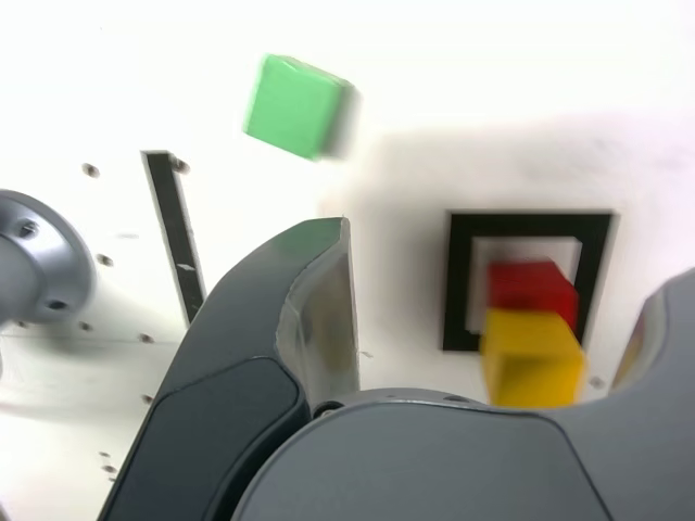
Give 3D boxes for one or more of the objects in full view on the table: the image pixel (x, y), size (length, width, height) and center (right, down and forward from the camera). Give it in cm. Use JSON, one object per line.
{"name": "red cube", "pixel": [528, 286], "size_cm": [4.6, 2.1, 4.2], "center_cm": [10.6, 1.4, 25.2]}

